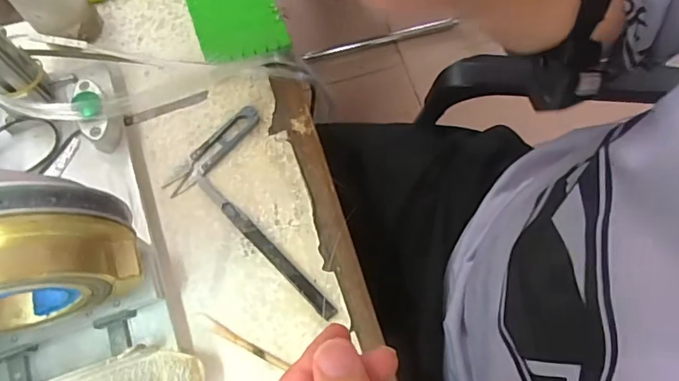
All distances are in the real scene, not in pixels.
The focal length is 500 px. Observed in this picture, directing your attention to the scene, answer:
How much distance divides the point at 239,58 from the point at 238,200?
12.8 cm

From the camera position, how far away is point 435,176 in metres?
0.544

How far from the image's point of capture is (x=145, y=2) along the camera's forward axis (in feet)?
1.620

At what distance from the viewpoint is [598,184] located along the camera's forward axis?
1.059ft

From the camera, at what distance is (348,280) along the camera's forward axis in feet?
1.315

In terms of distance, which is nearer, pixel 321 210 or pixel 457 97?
pixel 321 210

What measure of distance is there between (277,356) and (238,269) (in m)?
0.074

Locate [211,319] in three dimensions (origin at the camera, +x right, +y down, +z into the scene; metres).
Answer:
(-0.099, 0.100, 0.386)

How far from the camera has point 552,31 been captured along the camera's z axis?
0.345 m

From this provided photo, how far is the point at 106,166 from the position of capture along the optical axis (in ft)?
1.356

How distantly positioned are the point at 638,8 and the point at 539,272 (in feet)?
0.615

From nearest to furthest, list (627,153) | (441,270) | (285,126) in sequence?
(627,153)
(285,126)
(441,270)

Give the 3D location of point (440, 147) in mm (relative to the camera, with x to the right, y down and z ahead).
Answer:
(111, -47, 552)

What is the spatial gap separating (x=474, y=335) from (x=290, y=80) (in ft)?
0.904

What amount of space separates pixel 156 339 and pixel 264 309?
0.081 m

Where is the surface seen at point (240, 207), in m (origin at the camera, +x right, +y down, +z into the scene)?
(-0.083, 0.014, 0.421)

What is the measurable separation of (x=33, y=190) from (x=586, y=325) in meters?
0.304

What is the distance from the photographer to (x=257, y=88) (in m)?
0.461

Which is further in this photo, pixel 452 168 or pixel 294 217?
pixel 452 168

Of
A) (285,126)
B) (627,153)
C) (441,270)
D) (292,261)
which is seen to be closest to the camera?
(627,153)

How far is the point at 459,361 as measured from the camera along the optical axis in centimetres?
42.8

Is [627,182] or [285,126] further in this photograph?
[285,126]

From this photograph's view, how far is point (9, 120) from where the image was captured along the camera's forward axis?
410 millimetres
